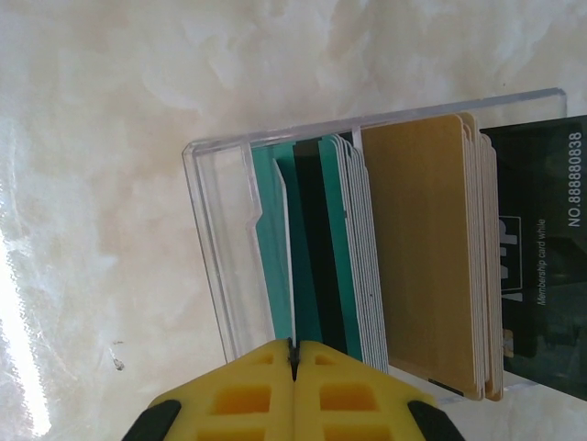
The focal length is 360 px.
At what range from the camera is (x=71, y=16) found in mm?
125

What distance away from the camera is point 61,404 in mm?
144

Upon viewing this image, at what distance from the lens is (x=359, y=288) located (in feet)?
0.360

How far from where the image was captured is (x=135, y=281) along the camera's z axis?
0.145m

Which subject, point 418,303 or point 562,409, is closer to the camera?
point 418,303

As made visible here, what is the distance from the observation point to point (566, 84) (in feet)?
0.622

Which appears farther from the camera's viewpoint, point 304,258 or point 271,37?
point 271,37

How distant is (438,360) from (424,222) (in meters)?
0.048

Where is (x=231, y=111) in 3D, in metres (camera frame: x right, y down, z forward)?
(-0.025, -0.045, 0.145)

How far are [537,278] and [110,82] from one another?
16.3 centimetres

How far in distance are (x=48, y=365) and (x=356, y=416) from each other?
0.449ft

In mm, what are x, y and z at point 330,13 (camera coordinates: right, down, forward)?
(15, -88, 150)

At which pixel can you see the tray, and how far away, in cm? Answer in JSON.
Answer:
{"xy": [215, 248], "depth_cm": 15.0}

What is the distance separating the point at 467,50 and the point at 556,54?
2.18 inches

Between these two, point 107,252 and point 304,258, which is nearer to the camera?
point 304,258

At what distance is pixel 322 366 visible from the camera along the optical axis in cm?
7.7

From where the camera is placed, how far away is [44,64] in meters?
0.125

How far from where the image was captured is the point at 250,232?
5.99 inches
